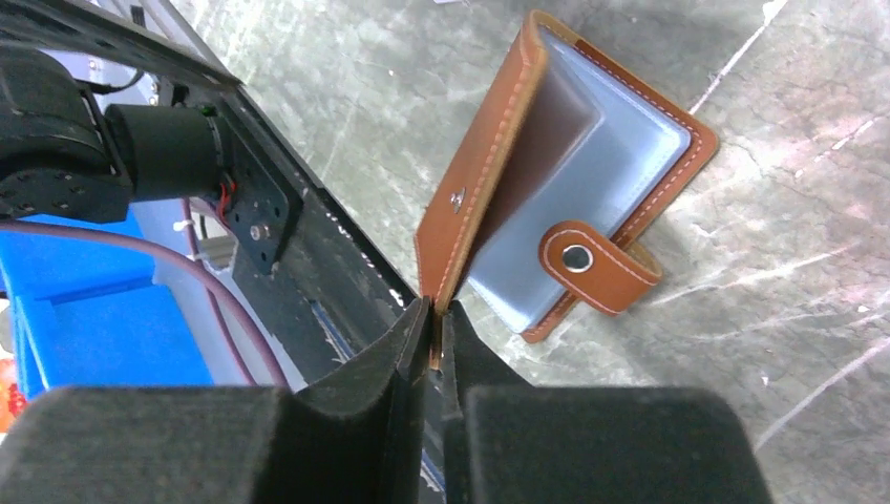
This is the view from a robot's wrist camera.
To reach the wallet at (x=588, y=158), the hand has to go right.
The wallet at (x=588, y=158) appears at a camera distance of 5.7 in.
